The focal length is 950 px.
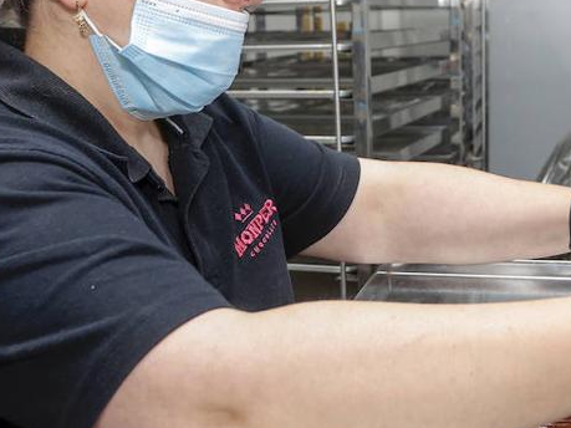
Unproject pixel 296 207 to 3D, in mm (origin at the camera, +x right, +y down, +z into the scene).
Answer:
(17, -10, 1340)

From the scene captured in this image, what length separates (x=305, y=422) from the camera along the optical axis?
68 centimetres

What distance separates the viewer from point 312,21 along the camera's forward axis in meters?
3.40

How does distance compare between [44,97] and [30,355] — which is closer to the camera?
[30,355]

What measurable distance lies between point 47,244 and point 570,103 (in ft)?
14.3

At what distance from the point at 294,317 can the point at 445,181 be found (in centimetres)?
70

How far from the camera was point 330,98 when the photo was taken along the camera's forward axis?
2.86 meters

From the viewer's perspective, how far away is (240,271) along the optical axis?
1118mm

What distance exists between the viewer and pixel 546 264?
1.32 m

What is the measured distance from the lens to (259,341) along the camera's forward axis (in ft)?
2.22

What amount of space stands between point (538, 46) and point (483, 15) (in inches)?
36.0

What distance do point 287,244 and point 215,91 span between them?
0.36 meters

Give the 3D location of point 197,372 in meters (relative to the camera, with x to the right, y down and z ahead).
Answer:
(-0.06, 0.11, 0.67)

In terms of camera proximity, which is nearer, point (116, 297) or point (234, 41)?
point (116, 297)

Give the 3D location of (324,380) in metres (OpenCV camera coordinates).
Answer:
(0.03, 0.12, 0.67)

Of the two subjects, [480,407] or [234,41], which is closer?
[480,407]

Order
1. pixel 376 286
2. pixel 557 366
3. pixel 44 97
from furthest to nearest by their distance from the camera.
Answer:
pixel 376 286, pixel 44 97, pixel 557 366

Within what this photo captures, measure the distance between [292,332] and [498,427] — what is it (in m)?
0.16

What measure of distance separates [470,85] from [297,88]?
1.26m

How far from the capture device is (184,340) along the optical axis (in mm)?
679

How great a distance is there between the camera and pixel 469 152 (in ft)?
12.4

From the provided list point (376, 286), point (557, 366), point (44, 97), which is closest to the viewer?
point (557, 366)

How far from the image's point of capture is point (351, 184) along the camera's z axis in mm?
1363
